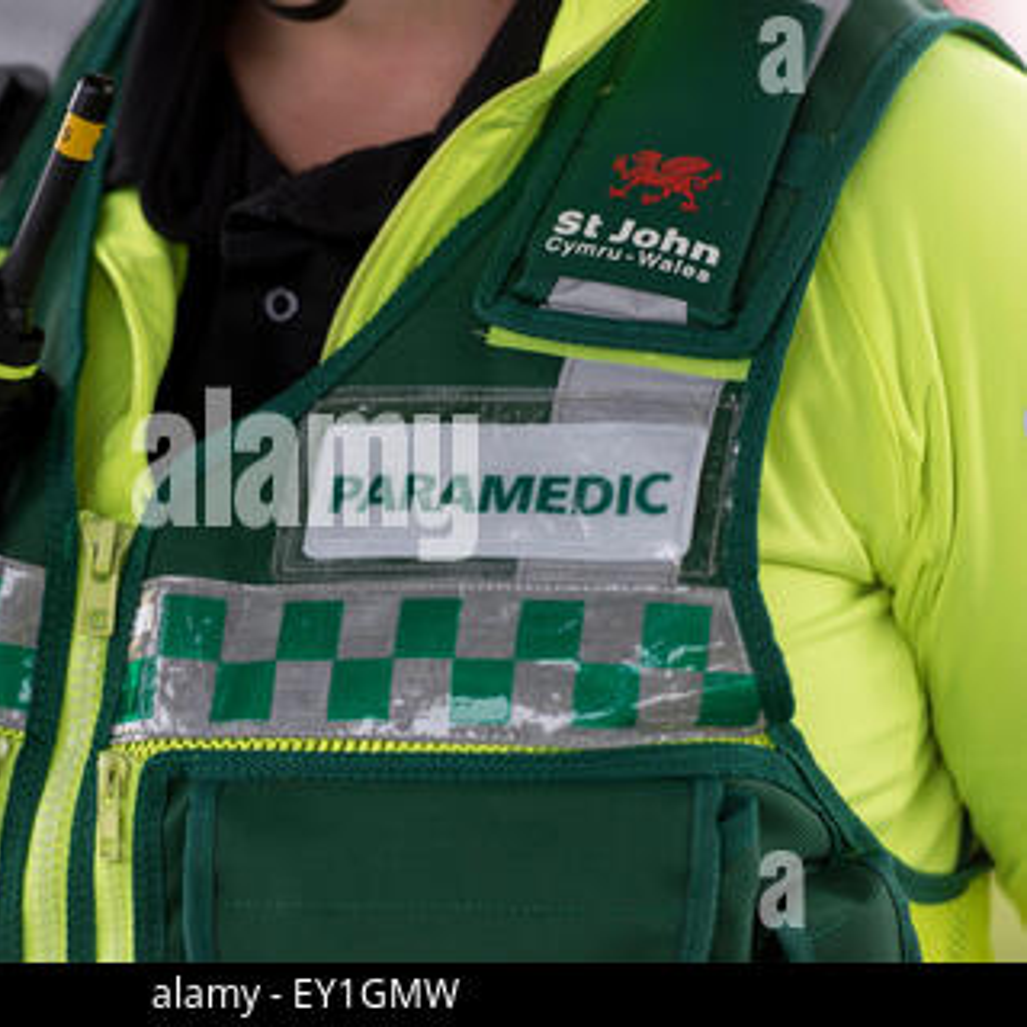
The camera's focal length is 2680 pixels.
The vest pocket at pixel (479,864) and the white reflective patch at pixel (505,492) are 10.9 cm apart.
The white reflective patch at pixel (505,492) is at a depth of 78.8 cm.
